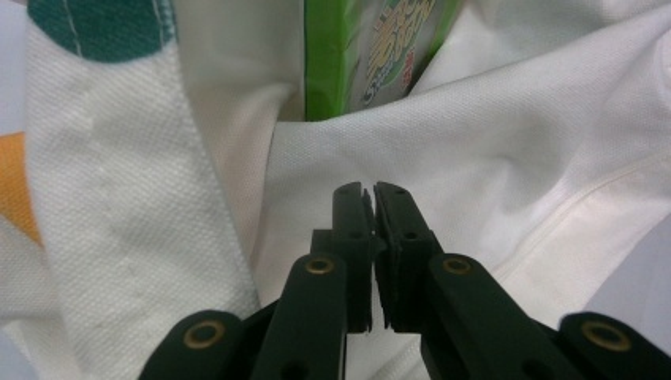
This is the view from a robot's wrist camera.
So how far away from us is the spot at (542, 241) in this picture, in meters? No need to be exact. 0.15 m.
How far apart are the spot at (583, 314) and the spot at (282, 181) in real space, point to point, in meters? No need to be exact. 0.10 m.
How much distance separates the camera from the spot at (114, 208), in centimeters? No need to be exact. 8 cm.
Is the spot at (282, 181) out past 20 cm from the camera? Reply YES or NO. NO.
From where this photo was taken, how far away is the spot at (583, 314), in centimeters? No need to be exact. 6 cm.
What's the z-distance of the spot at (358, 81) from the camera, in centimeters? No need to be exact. 12 cm.
